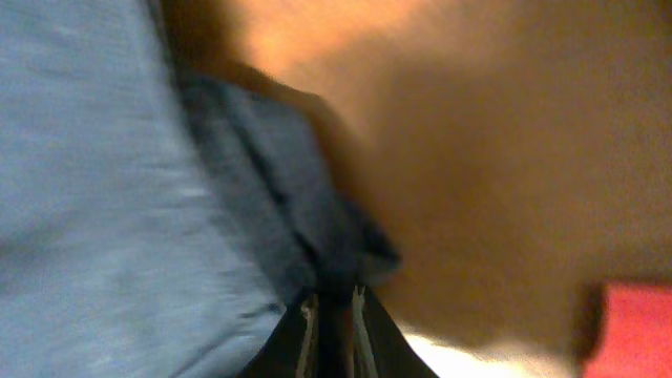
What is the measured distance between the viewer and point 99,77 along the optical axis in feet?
0.469

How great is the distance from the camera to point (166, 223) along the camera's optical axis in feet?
0.442

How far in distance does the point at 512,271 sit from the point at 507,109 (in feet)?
0.145

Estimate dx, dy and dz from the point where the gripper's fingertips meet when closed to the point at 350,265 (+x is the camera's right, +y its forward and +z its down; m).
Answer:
(0.006, 0.010, -0.011)

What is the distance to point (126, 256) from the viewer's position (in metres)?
0.141

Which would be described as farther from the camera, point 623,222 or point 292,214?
point 292,214

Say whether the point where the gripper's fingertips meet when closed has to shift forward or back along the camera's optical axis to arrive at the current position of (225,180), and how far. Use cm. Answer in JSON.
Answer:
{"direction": "forward", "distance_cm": 2.3}

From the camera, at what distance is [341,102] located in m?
0.107

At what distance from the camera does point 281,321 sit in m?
0.074

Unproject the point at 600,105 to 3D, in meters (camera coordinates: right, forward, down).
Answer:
(0.067, 0.085, -0.021)

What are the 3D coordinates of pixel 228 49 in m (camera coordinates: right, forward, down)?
(-0.037, 0.120, -0.049)

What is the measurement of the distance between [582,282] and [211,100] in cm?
12.4

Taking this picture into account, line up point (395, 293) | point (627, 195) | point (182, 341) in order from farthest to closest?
point (182, 341) > point (395, 293) > point (627, 195)

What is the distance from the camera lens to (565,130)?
0.286 feet

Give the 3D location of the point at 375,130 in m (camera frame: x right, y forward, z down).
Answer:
(0.013, 0.104, -0.017)

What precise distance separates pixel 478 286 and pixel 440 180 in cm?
3.2

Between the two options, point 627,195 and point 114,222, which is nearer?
point 627,195

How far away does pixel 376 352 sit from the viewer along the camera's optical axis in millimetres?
62

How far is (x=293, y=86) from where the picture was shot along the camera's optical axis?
113 mm

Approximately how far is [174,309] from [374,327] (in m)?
0.097

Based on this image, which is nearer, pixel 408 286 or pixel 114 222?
pixel 408 286

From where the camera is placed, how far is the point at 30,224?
0.499 ft

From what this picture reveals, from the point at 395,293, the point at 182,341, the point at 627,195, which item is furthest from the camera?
the point at 182,341

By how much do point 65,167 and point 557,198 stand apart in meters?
0.187

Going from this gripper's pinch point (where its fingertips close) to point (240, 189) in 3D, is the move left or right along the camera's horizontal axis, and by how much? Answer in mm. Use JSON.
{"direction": "left", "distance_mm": 31}

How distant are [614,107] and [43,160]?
0.210m

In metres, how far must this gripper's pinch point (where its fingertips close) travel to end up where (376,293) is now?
0.018
